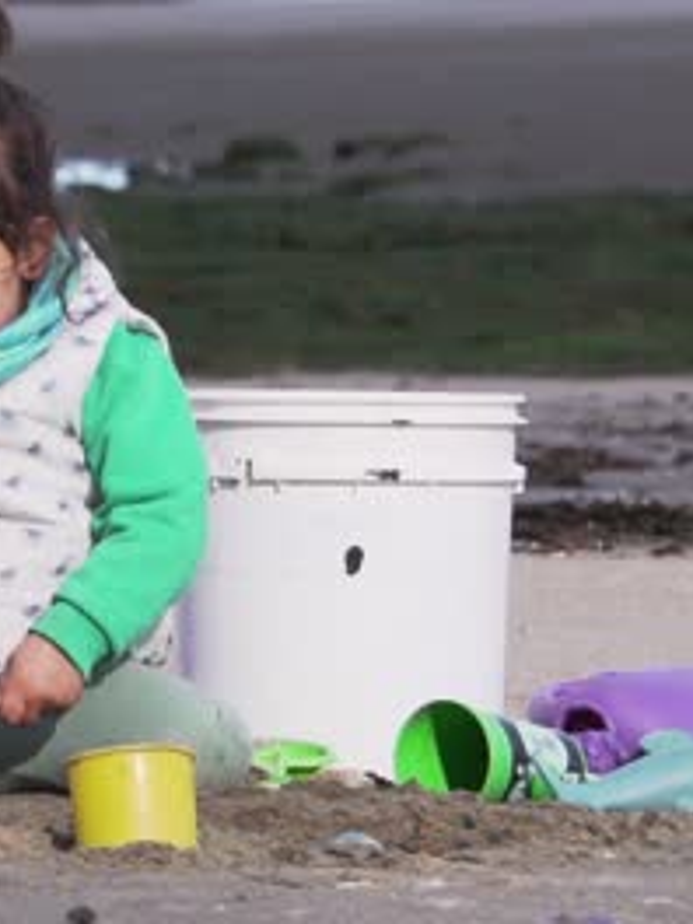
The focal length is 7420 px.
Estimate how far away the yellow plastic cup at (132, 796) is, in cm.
965.4
